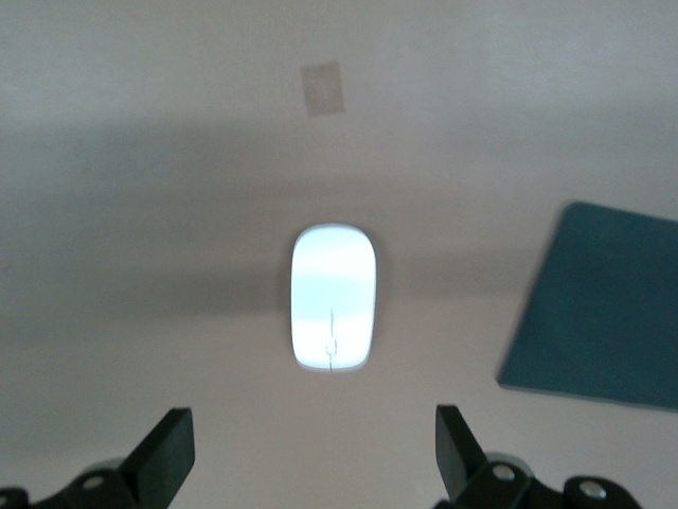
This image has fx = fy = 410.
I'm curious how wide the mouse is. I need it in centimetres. ~6.1 centimeters
